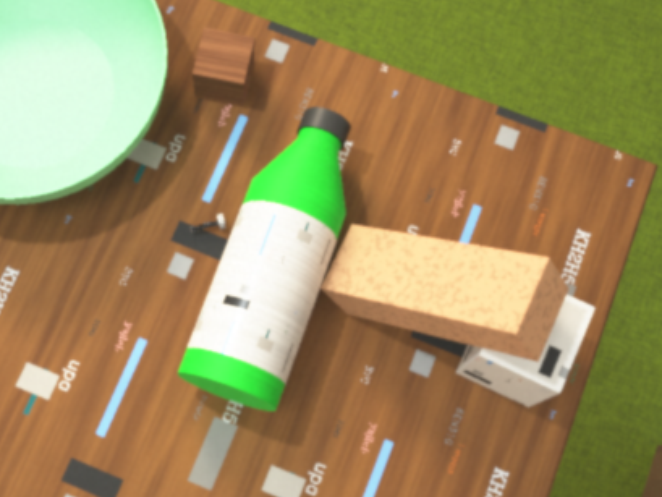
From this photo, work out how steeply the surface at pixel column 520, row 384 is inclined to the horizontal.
Roughly 89 degrees
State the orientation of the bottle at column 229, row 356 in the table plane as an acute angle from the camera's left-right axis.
Roughly 71 degrees
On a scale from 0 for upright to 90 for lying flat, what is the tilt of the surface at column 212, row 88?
Roughly 0 degrees
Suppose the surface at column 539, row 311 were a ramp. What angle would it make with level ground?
Roughly 52 degrees
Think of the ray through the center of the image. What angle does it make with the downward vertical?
Roughly 18 degrees
